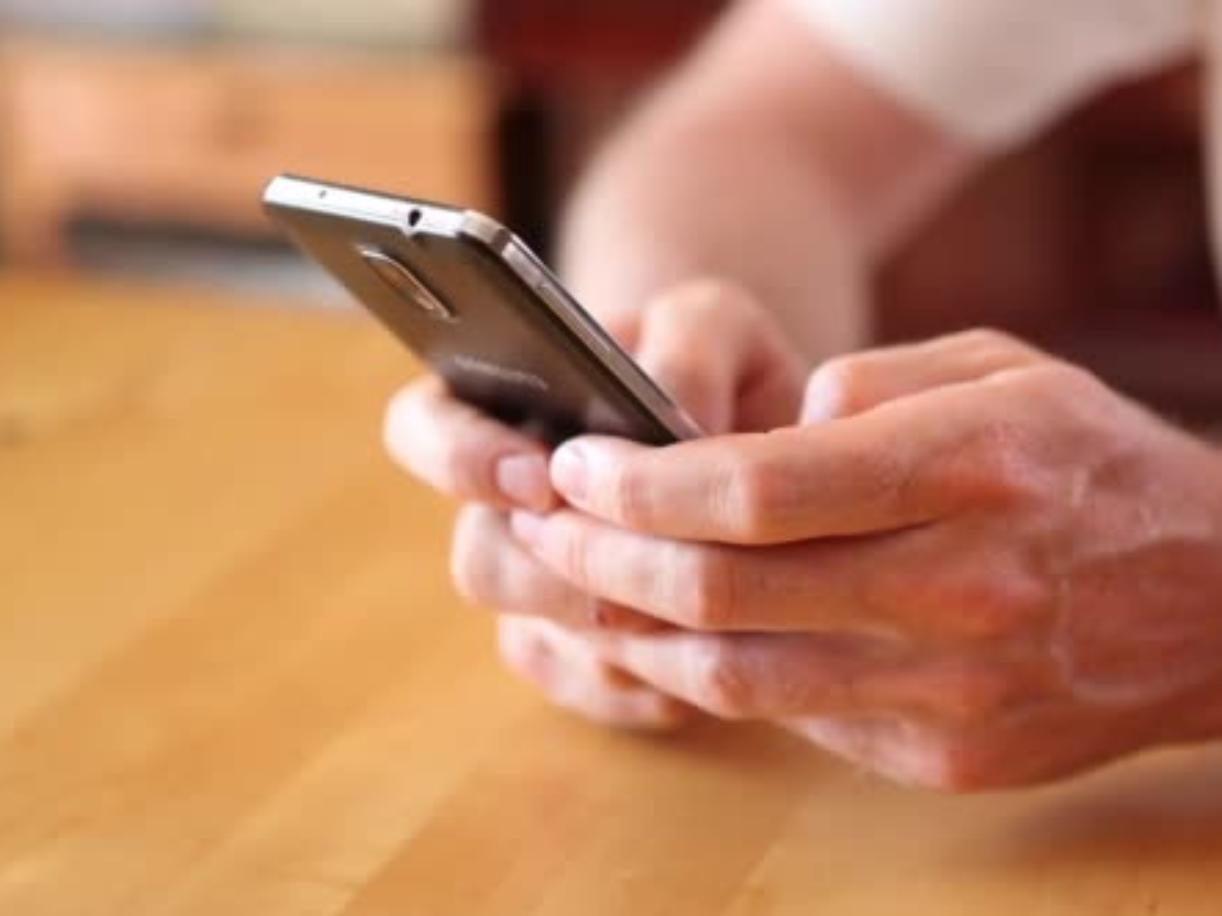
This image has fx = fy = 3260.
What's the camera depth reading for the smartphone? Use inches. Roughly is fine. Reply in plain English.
The camera is 27 inches from the smartphone.
